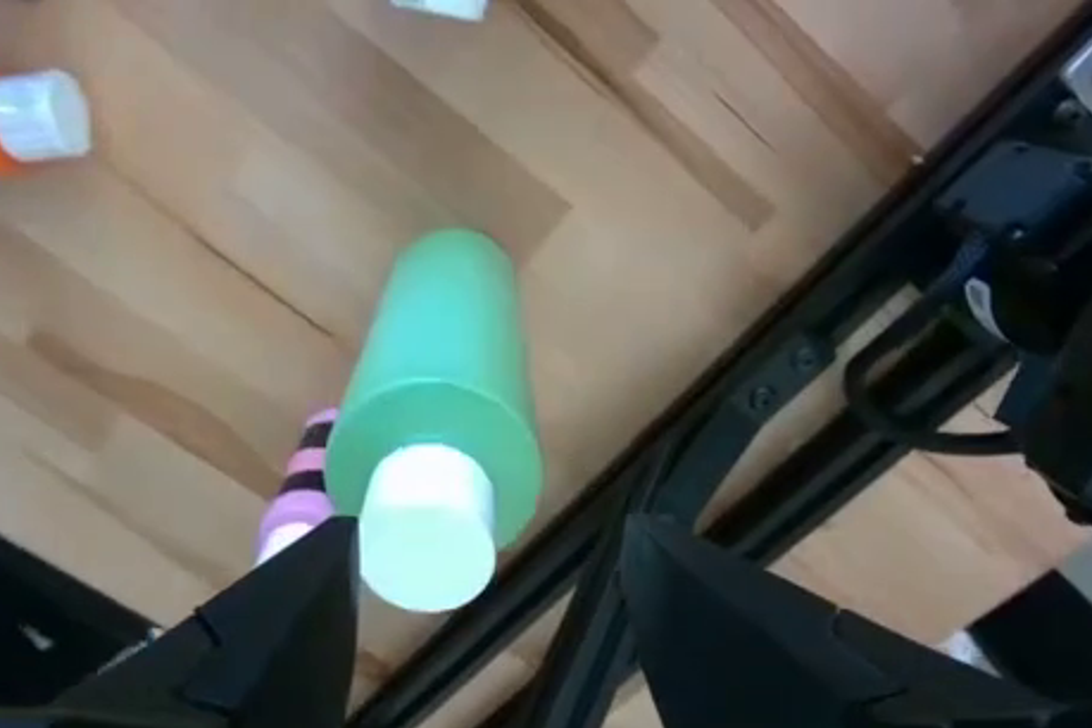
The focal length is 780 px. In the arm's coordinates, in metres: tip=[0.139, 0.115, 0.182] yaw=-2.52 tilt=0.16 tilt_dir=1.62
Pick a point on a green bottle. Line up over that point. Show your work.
Green bottle: at (438, 379)
Where the gripper would land: (513, 217)
Gap right in the picture ~ -0.015 m
Gap up in the picture ~ -0.003 m
Picture right, in the arm's axes = (cos(yaw), sin(yaw)) = (cos(-2.52), sin(-2.52)) = (-0.813, -0.582)
Picture up, in the arm's axes = (-sin(yaw), cos(yaw)) = (0.582, -0.813)
Move = gap right * picture right + gap up * picture up = -0.015 * (-0.813, -0.582) + (-0.003) * (0.582, -0.813) = (0.010, 0.011) m
Target = tip + move = (0.139, 0.115) + (0.010, 0.011) = (0.149, 0.126) m
Length of the move = sqrt(0.010**2 + 0.011**2) = 0.015 m
Lined up already (within 0.02 m)? 0.015 < 0.02, so yes
